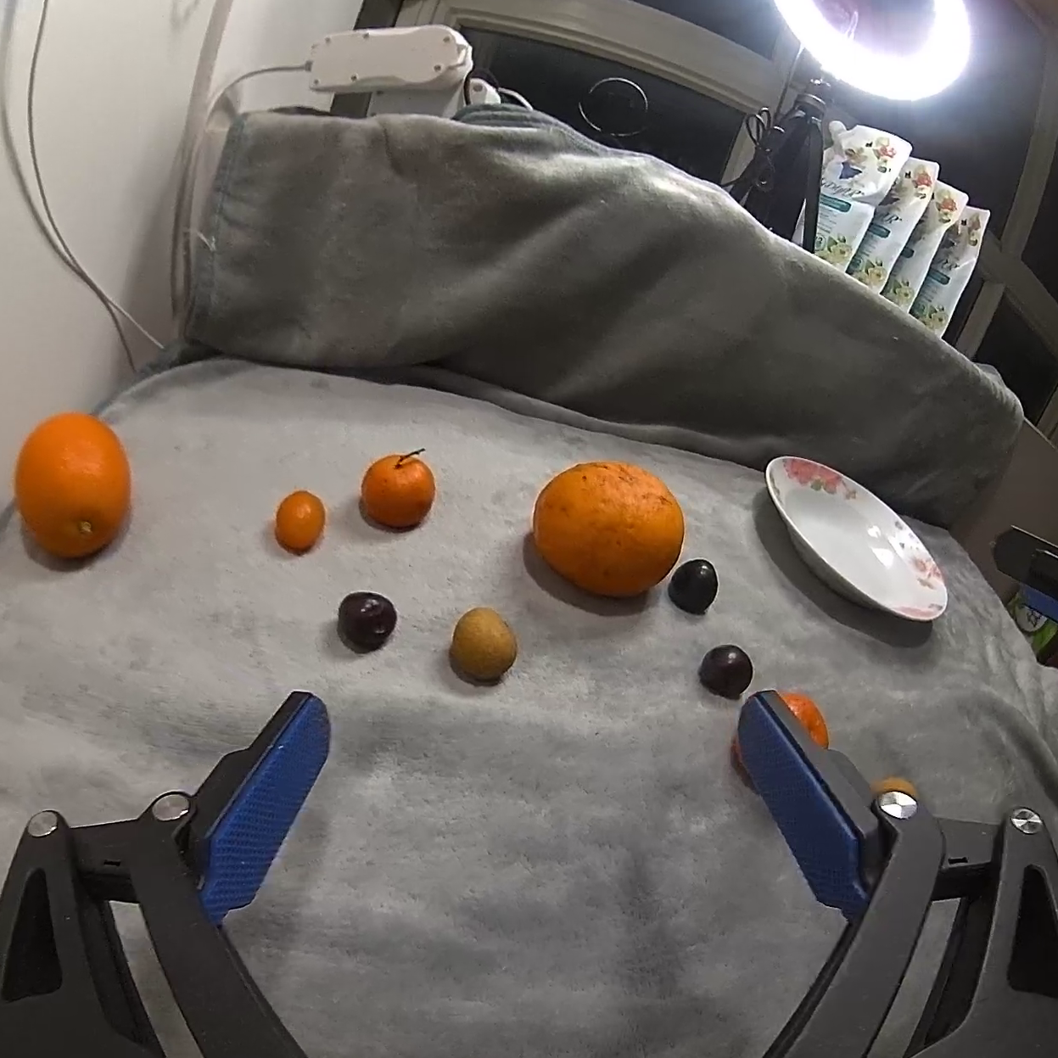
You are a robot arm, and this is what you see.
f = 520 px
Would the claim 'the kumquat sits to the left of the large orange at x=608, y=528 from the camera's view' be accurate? Yes.
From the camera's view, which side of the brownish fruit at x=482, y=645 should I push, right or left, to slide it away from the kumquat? Left.
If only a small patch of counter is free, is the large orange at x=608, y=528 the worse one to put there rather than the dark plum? Yes.
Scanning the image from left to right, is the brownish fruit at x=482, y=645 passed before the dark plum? Yes.
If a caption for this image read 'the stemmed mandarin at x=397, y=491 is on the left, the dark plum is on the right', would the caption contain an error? No.
